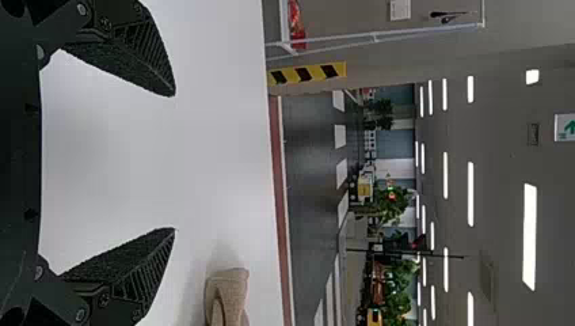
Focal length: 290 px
farther from camera (point (533, 26) vs point (300, 87)) = point (300, 87)
farther from lens, point (53, 251) or point (532, 208) = point (532, 208)
depth at point (163, 140) (m) = 0.36
point (491, 167) z distance from camera (m) = 4.66
lens-to-point (389, 110) distance (m) = 11.64
point-to-point distance point (163, 140)–point (491, 167) (m) = 5.50
